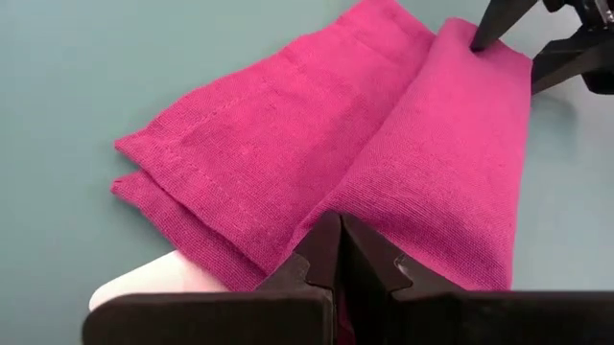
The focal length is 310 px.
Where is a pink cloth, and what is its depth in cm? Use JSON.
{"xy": [451, 164], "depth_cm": 12.6}
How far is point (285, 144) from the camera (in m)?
0.144
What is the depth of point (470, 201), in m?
0.117
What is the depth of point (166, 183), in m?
0.123
